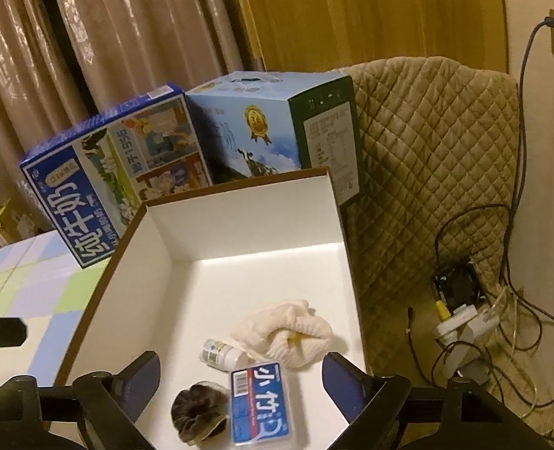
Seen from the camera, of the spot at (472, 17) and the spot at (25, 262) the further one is the spot at (25, 262).
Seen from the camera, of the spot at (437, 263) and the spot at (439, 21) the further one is the spot at (437, 263).
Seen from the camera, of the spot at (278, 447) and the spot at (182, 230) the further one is the spot at (182, 230).
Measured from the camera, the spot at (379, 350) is 27.4 inches away.
